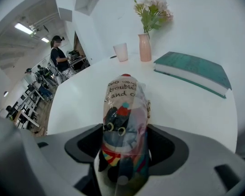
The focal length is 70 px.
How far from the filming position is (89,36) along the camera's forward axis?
626 mm

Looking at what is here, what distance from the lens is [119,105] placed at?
81 millimetres

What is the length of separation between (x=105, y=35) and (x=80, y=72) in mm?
482

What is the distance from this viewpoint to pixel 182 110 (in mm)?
118

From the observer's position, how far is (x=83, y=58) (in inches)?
70.85

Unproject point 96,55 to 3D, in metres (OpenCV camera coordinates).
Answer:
(-0.368, -0.598, 0.826)

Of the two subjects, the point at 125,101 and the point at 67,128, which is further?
the point at 67,128

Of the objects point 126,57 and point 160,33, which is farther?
point 126,57

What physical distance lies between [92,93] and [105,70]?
0.176m

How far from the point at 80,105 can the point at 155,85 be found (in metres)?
0.242

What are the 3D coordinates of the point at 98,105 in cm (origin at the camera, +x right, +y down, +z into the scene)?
(-6.9, 2.2, 18.8)

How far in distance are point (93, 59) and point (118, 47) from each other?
715 mm

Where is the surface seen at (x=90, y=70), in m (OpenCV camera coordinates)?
(-0.217, -0.180, 0.413)

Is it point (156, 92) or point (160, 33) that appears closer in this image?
point (156, 92)

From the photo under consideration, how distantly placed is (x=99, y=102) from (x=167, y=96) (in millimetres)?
182

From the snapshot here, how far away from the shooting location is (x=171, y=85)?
166 mm

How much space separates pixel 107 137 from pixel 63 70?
1.778 m

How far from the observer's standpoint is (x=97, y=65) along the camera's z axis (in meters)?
0.462

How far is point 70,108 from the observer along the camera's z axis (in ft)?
0.676

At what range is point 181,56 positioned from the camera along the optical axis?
196 millimetres

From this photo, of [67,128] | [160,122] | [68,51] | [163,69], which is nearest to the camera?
[160,122]

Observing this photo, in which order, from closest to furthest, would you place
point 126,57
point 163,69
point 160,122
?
point 160,122 → point 163,69 → point 126,57

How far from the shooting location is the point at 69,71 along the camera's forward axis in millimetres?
1228
